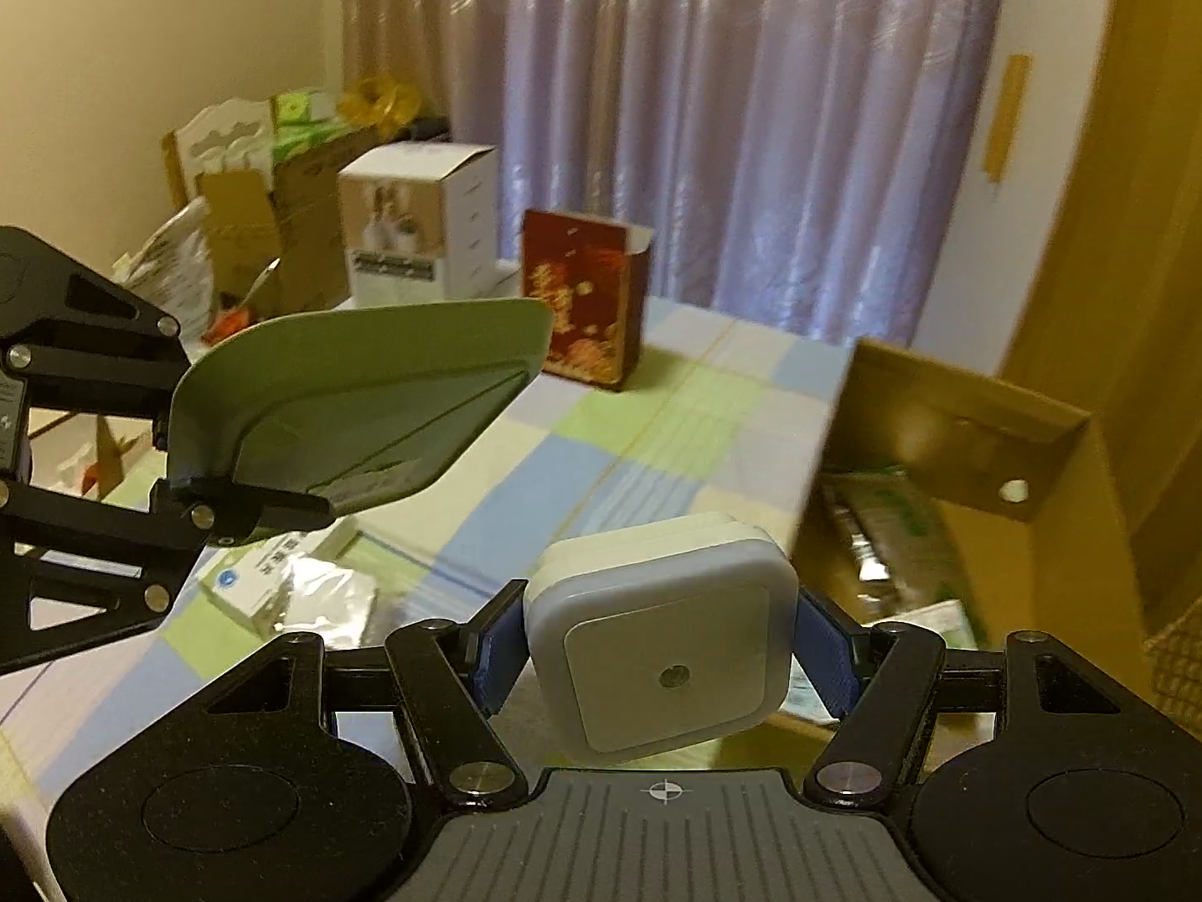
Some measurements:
From the camera's view, the white square plug-in night light at pixel (661, 654) is on which side of the scoop at pixel (356, 403): right or left? -> right
Which side should I shove the white product box at pixel (415, 220) from, right or left, so it slides out of the frame across the closer side edge? -> right
